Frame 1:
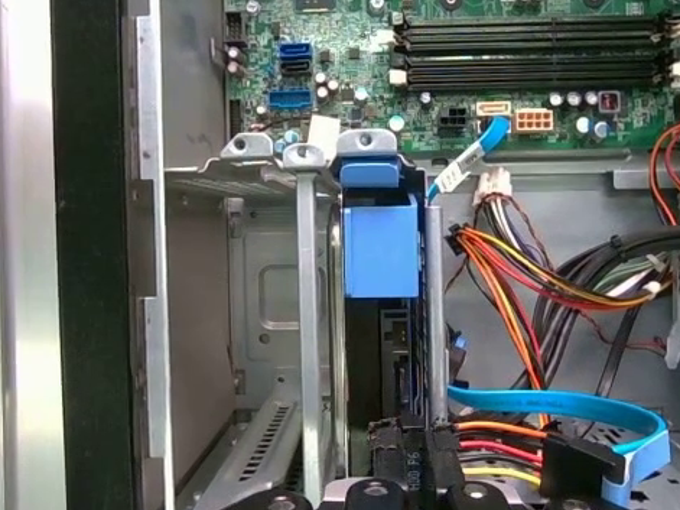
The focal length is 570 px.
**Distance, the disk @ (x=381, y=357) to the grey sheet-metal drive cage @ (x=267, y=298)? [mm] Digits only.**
166

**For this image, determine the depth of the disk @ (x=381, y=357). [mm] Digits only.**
173

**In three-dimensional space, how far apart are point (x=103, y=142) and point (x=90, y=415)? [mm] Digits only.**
73

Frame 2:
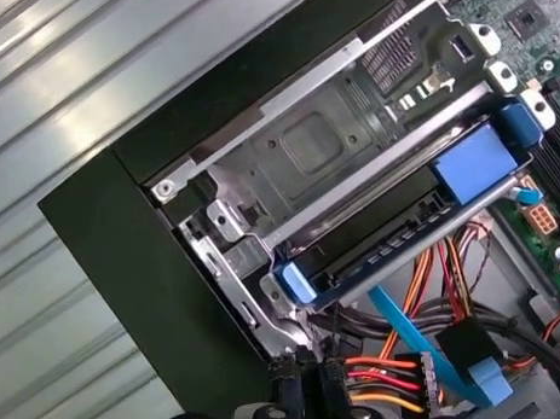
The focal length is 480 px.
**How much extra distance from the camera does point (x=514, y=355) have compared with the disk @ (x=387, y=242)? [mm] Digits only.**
122

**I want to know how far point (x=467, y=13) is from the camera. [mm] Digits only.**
325

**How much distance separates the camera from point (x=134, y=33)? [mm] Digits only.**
348

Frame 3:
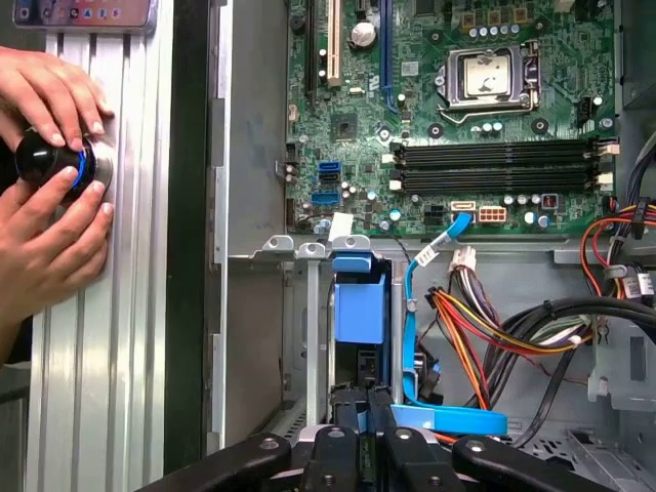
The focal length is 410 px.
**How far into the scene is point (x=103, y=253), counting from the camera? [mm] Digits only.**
395

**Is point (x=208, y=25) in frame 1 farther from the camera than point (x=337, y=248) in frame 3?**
Yes

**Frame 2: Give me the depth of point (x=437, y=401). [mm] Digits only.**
176

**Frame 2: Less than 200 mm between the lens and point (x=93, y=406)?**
No

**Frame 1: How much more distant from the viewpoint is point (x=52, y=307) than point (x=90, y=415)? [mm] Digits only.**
186

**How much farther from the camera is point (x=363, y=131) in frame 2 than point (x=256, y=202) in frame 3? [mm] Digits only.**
48

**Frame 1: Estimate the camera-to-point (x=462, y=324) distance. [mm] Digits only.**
322

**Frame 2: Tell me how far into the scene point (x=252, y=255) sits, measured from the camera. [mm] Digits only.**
194

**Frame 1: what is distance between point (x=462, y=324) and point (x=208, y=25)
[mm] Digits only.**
210

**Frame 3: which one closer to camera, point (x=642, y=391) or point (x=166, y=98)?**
point (x=642, y=391)

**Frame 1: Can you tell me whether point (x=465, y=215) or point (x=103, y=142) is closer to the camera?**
point (x=103, y=142)

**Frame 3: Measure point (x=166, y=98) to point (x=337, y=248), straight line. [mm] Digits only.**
301

